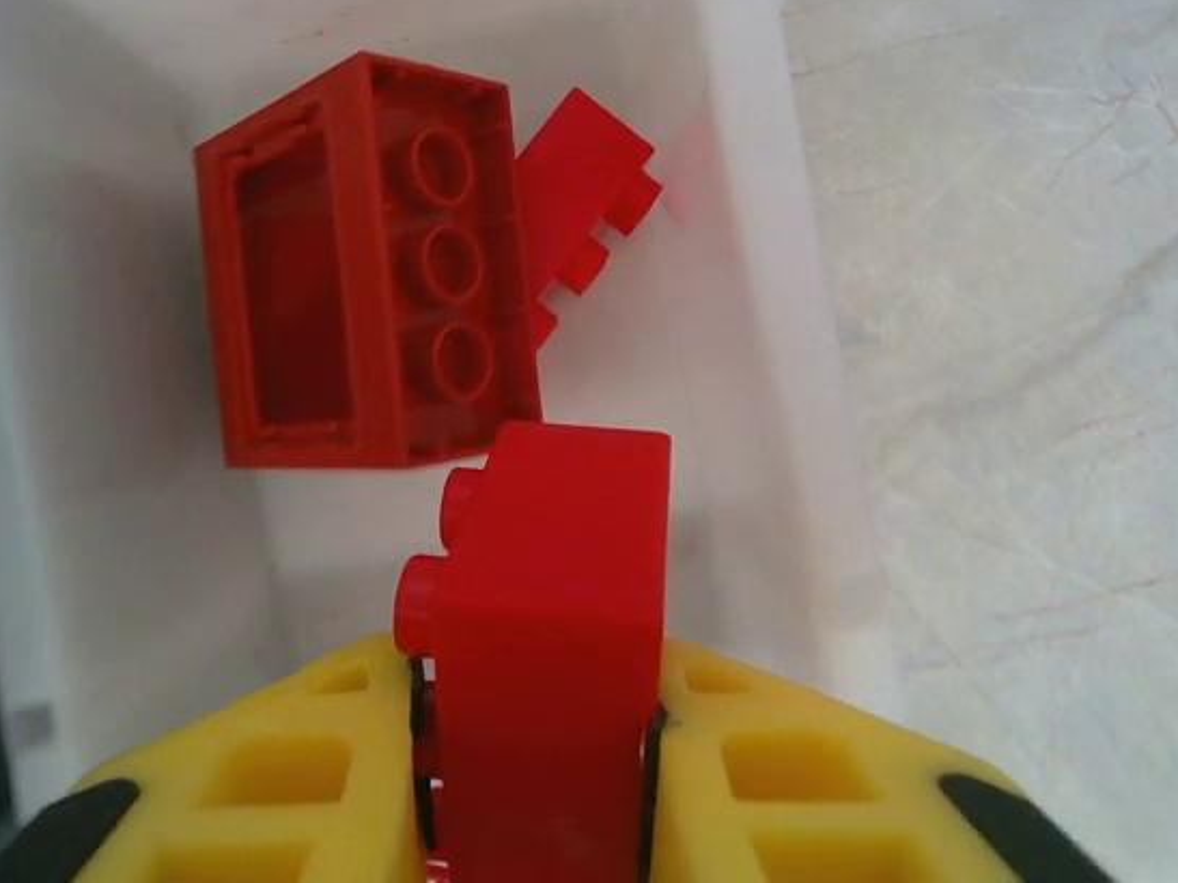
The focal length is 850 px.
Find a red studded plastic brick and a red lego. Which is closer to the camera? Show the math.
Red studded plastic brick: pixel (369, 302), depth ~ 12.8 cm
Red lego: pixel (545, 586), depth ~ 7.2 cm
Depths: 7.2 < 12.8
Answer: red lego
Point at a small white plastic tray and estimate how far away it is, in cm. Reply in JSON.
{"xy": [91, 9], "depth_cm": 14.2}
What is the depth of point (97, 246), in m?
0.141
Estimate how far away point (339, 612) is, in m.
0.192
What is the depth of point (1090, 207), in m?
0.182
